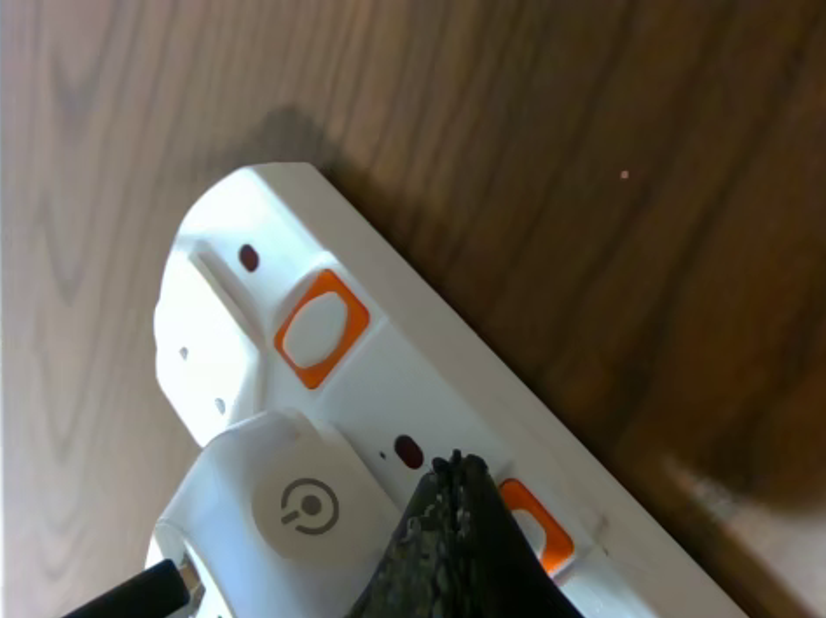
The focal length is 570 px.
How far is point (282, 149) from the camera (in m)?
0.147
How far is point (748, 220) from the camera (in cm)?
8.3
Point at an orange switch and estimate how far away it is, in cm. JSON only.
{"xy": [552, 542], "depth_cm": 9.3}
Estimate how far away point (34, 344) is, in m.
0.332
